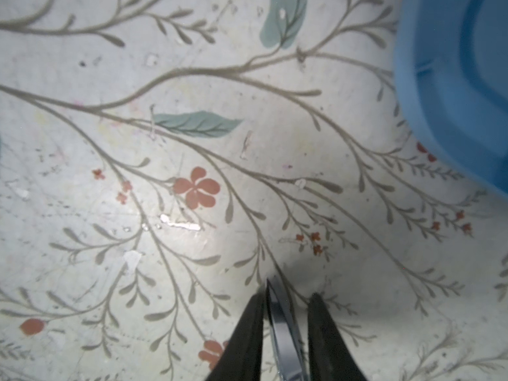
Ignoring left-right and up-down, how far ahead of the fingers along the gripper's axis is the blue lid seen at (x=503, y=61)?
About 0.6 inches

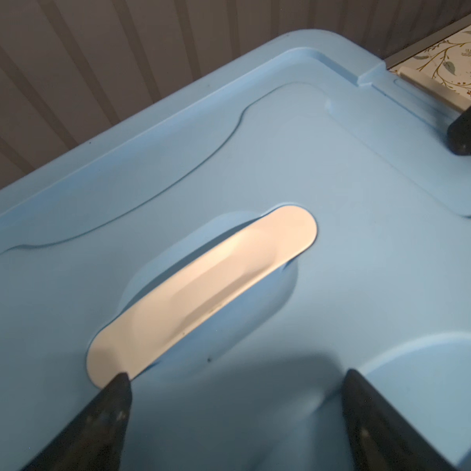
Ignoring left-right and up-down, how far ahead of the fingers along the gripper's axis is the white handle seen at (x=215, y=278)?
About 1.4 inches

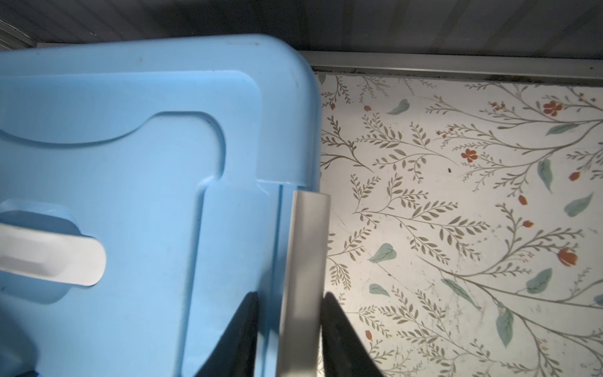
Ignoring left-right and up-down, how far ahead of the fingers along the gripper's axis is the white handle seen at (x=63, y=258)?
About 1.0 inches

